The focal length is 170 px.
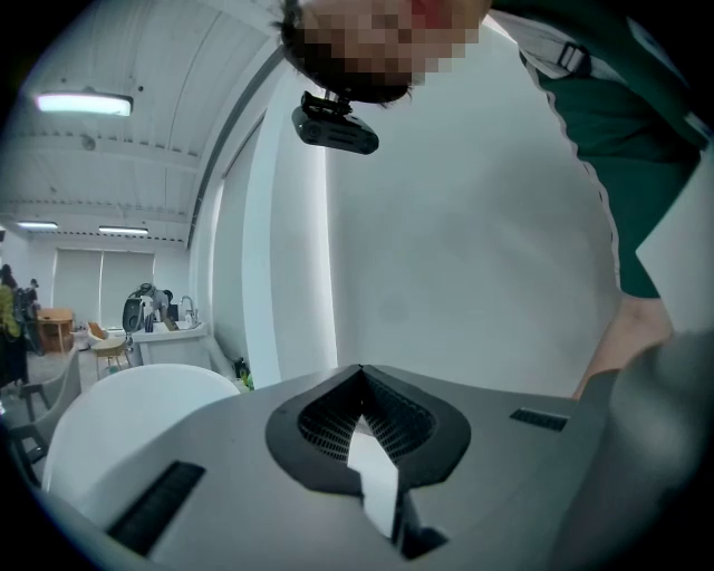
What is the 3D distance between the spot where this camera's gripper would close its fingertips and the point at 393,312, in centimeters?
26.3

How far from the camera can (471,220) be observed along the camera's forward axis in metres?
0.267

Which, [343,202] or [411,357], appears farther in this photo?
[343,202]

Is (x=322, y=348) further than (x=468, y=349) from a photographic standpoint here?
Yes

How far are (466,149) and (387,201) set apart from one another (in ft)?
0.684

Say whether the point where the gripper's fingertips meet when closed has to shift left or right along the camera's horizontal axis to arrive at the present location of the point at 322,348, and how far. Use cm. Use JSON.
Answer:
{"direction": "left", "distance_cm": 9.5}

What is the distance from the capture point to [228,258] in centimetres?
104.7

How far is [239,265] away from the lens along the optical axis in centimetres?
88.9

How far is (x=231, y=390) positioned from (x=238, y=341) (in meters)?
0.493

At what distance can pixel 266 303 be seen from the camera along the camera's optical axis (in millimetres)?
358

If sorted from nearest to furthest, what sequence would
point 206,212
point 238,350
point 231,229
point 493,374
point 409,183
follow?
point 493,374
point 409,183
point 238,350
point 231,229
point 206,212

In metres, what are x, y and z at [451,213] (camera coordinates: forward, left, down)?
(0.289, -0.186, -0.140)

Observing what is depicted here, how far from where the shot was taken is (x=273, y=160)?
0.379 metres

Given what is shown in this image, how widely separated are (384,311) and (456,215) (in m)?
0.251

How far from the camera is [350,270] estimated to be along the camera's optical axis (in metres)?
0.431

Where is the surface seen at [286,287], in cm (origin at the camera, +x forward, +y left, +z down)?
(37.2, 16.0, 0.5)

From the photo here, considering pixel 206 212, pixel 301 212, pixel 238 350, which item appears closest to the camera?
pixel 301 212

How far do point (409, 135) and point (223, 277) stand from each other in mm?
1422

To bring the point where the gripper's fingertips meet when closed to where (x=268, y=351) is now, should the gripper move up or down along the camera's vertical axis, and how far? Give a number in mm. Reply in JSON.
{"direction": "down", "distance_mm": 105}

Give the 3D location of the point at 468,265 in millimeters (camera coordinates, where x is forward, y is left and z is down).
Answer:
(275, -206, -35)

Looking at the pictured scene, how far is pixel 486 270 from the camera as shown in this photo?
0.837 ft

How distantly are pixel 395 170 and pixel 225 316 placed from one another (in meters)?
1.351

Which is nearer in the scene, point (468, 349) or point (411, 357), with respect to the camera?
point (468, 349)

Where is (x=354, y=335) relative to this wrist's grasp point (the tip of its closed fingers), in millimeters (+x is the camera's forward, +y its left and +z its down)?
(313, 12, 76)

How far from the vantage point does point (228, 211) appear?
118.8 centimetres

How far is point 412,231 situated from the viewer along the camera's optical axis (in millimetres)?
336

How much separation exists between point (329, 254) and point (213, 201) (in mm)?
2253
